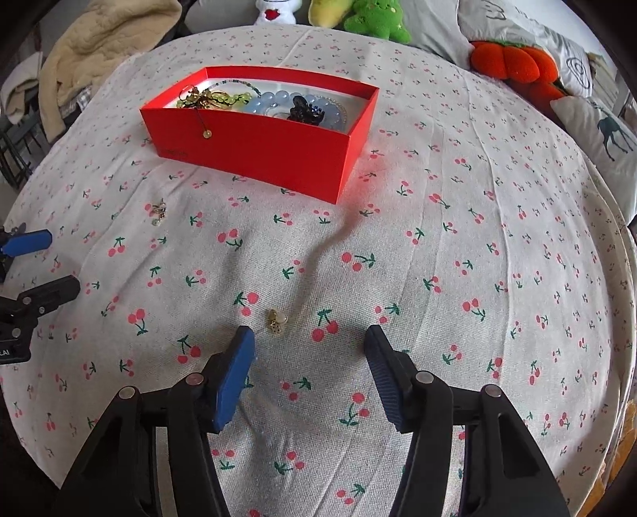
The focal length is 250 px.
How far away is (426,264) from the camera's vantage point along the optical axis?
136 millimetres

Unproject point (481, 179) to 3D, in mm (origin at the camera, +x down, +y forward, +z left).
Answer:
(-85, 182, -162)

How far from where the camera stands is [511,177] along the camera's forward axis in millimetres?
188

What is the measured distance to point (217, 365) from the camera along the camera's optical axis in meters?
0.083

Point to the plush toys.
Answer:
(374, 18)

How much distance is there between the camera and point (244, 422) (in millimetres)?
90

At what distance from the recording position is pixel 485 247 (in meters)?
0.143

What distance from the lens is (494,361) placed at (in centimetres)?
11.0

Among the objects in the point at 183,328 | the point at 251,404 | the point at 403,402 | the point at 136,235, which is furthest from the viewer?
the point at 136,235

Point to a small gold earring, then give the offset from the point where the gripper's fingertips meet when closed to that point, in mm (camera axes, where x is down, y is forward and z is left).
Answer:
[277, 319], offset (-11, -8, 19)

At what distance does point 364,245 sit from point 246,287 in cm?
7.1

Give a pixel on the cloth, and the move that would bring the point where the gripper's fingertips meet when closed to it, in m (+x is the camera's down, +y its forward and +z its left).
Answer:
[437, 278], offset (-0.031, 0.003, -0.074)

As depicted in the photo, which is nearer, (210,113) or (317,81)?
(210,113)

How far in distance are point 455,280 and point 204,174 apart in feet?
0.641

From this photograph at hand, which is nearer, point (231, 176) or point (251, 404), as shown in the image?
point (251, 404)

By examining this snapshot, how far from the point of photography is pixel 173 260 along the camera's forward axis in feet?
0.445

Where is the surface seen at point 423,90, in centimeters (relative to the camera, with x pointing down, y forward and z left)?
(-25.9, 25.8, -16.1)

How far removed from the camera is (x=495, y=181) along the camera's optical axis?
18.0 centimetres

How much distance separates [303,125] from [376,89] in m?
0.089

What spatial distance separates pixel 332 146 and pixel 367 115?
0.055m
